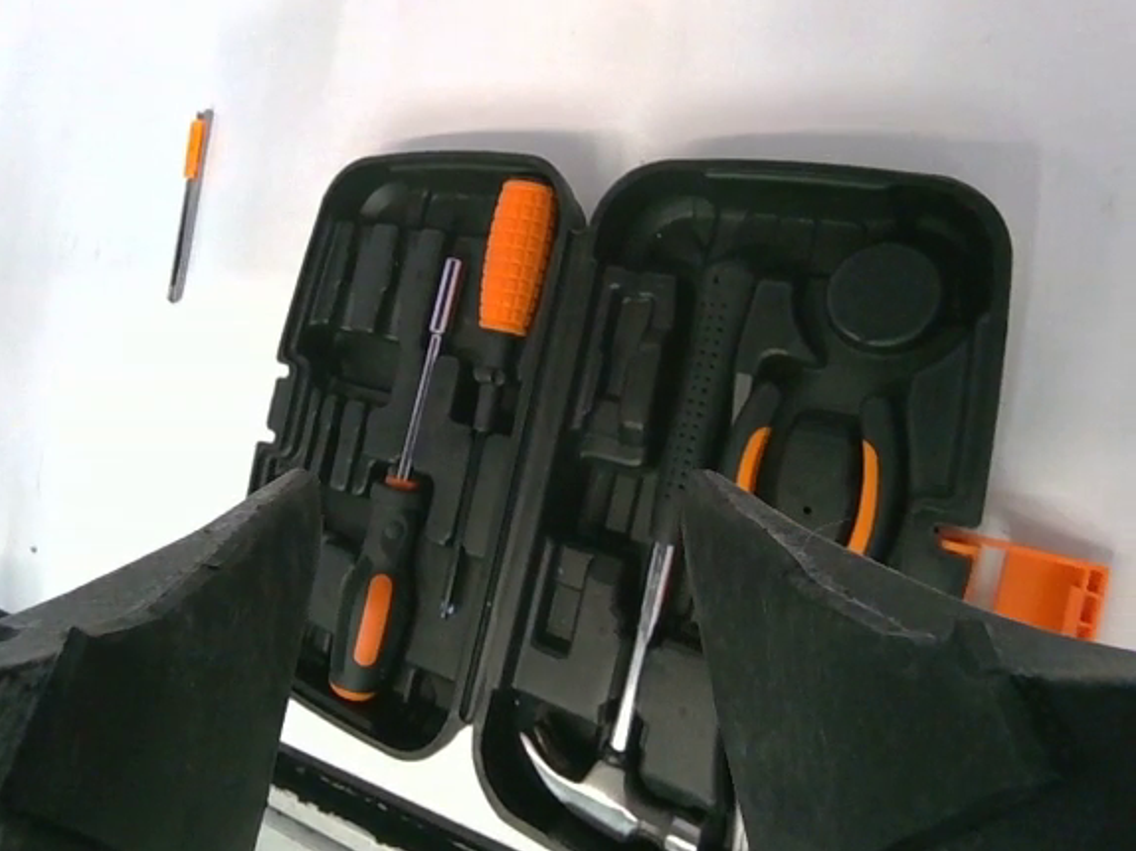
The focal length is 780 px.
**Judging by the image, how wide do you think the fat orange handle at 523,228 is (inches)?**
Roughly 1.0 inches.

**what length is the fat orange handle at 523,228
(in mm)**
That's around 60 millimetres.

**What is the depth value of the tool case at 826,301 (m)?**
Maybe 0.260 metres.

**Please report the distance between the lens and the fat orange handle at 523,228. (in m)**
The camera is 0.310 metres from the fat orange handle at 523,228.

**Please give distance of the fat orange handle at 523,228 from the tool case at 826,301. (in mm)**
They're about 119 millimetres apart.

